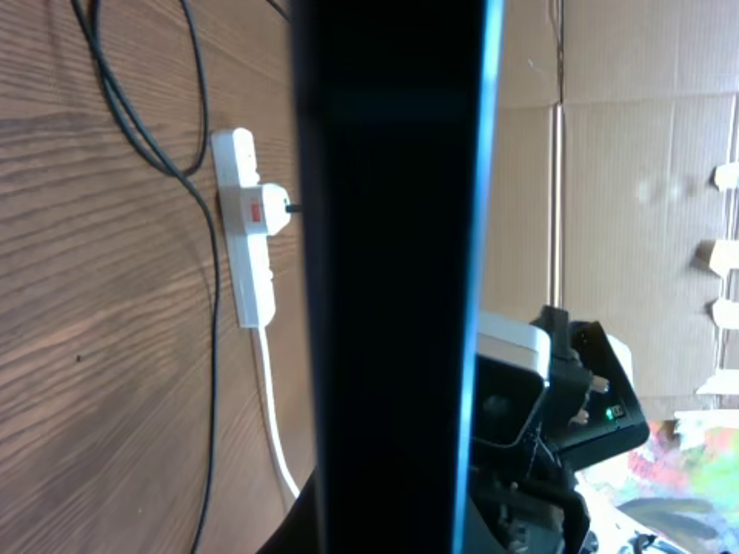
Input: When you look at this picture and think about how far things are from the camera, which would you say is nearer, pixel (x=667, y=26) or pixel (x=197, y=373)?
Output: pixel (x=197, y=373)
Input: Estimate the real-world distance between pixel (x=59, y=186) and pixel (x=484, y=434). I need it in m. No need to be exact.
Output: 0.26 metres
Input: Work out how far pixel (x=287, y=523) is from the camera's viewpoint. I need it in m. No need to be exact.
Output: 0.07 metres
